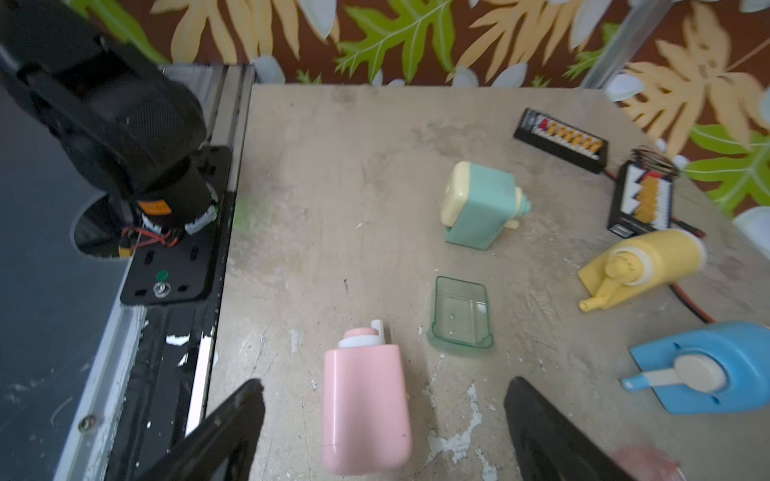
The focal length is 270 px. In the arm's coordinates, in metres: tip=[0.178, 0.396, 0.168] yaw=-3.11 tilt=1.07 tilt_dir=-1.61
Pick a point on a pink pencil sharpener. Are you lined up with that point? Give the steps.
Pink pencil sharpener: at (364, 403)
Where the gripper would land if lowered straight down: (367, 413)
Gap right in the image ~ -0.002 m
Gap up in the image ~ 0.004 m
Image right, in the arm's axes = (cos(yaw), sin(yaw)) = (cos(-3.11), sin(-3.11)) = (-1.000, -0.032)
Image up, in the arm's axes = (-sin(yaw), cos(yaw)) = (0.032, -1.000)
Move = gap right * image right + gap up * image up = -0.002 * (-1.000, -0.032) + 0.004 * (0.032, -1.000) = (0.002, -0.004) m
Target = tip + move = (0.178, 0.396) + (0.002, -0.004) = (0.180, 0.392) m
Length of the move = sqrt(0.002**2 + (-0.004)**2) = 0.004 m
Lined up (within 0.02 m)? 0.004 < 0.02, so yes
